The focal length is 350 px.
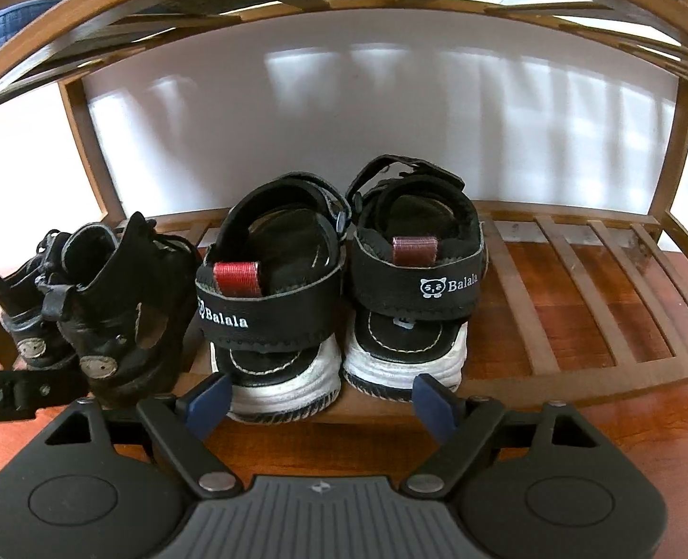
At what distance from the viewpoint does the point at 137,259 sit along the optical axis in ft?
0.51

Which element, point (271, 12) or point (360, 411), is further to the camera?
point (271, 12)

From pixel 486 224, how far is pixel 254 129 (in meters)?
0.23

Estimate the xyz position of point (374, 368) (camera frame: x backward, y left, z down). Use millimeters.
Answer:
(-163, -15, 42)

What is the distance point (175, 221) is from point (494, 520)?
371 millimetres

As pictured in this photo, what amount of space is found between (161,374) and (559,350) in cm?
29.0

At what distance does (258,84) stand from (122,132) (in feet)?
0.52

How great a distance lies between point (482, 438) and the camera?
0.07 metres

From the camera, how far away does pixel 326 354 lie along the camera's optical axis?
0.534 feet

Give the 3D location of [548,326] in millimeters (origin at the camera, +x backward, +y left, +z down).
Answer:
(-271, -179, 39)

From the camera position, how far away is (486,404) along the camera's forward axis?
83 millimetres

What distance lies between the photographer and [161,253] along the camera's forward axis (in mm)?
173

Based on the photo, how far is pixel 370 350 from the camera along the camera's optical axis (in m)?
0.17

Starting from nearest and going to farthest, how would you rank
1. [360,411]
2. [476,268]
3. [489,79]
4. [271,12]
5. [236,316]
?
[236,316], [476,268], [360,411], [271,12], [489,79]

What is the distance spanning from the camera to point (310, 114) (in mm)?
290

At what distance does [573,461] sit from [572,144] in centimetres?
34.4

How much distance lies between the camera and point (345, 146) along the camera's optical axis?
310 millimetres

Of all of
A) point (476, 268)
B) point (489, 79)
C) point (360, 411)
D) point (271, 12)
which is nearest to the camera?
point (476, 268)

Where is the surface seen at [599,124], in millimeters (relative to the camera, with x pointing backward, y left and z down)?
(-266, -264, -161)

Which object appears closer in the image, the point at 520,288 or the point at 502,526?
the point at 502,526

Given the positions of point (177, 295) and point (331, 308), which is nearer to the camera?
point (331, 308)

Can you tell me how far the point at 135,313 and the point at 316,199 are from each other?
0.11 m

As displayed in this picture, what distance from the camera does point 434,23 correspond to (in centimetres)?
23.0
